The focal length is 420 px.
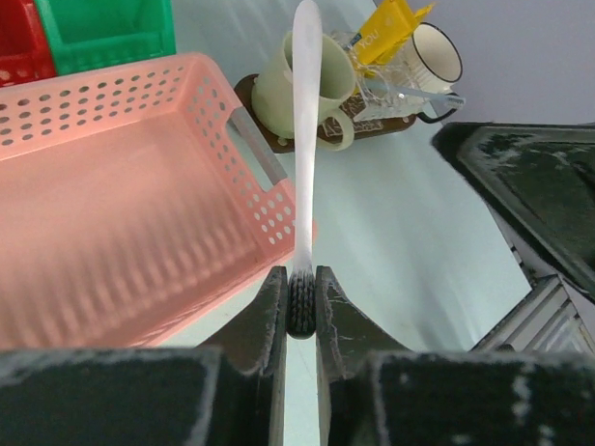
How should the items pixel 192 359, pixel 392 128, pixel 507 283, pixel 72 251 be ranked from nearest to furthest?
pixel 192 359 → pixel 72 251 → pixel 392 128 → pixel 507 283

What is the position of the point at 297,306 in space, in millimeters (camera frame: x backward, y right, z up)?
(-103, 0, -21)

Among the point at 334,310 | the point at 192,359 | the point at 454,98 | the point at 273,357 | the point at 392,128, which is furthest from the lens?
the point at 392,128

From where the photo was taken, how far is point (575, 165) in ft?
0.435

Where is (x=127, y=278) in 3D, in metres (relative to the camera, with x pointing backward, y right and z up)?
(-0.370, -0.149, -0.049)

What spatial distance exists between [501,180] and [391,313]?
0.388m

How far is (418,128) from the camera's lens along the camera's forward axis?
659 millimetres

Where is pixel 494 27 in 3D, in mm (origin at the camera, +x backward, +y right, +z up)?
(-656, 317, 315)

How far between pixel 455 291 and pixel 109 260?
43.9cm

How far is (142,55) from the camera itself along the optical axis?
1.380 feet

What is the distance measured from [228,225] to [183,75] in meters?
0.152

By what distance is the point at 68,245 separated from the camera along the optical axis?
357 mm

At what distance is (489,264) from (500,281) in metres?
0.033

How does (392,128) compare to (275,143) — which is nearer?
(275,143)

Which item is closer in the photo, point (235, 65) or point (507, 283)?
point (235, 65)

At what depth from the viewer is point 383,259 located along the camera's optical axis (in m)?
0.526

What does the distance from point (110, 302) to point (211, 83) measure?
0.219 metres

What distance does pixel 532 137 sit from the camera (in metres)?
0.133

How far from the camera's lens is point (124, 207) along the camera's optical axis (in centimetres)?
39.1

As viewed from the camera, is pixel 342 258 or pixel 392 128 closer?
pixel 342 258

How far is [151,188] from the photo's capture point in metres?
0.410

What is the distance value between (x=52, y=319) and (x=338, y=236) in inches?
11.94

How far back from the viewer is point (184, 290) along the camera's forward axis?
39.0 centimetres
